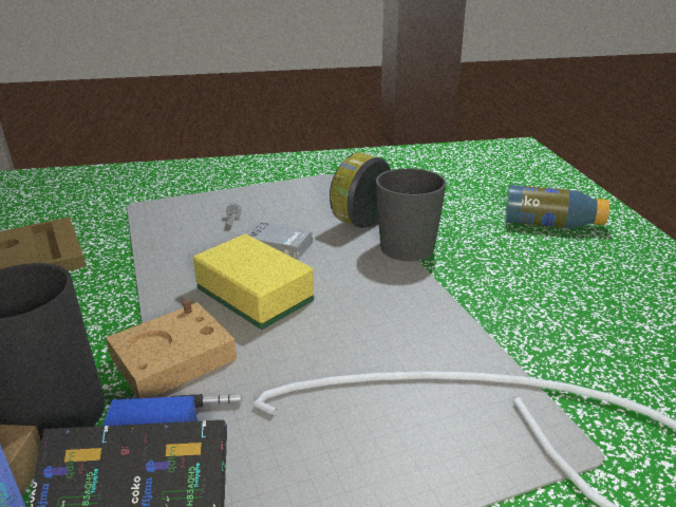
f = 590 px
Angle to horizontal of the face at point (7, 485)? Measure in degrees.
90°
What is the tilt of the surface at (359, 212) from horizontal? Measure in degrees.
89°
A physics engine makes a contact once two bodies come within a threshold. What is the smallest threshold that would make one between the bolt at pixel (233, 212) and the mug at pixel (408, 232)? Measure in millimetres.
176 mm
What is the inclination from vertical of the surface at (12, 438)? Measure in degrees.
90°
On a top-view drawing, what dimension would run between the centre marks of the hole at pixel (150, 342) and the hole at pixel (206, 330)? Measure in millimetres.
46 mm
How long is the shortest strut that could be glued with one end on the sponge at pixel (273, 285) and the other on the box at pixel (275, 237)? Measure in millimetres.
25 mm
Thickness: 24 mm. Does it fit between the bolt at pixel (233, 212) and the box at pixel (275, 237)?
yes
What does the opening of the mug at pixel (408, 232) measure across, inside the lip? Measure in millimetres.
69 mm
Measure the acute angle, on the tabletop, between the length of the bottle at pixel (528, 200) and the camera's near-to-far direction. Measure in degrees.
75°
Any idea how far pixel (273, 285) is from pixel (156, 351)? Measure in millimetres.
113 mm
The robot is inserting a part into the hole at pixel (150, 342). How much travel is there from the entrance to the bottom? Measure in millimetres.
4 mm
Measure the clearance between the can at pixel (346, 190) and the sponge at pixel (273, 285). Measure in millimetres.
113 mm
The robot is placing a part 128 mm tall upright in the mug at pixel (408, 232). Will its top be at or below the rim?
no
